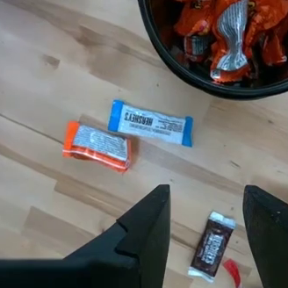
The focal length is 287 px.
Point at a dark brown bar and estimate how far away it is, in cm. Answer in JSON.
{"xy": [211, 247], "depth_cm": 32.8}
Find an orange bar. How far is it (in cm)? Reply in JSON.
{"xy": [96, 147], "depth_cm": 31.2}
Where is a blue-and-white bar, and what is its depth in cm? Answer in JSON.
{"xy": [150, 124], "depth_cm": 30.5}
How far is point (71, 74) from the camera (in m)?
0.32
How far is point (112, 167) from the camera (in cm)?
31.4
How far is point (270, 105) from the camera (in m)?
0.31
